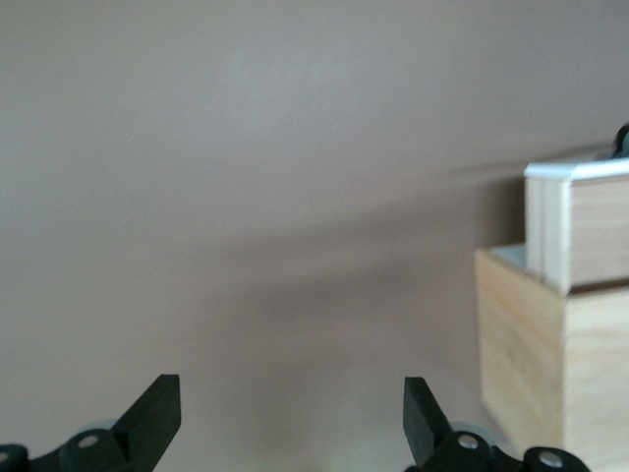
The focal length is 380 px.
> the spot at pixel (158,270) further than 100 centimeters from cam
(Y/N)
N
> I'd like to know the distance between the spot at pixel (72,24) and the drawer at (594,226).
64.4 centimeters
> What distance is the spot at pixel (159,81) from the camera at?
48.3 centimeters
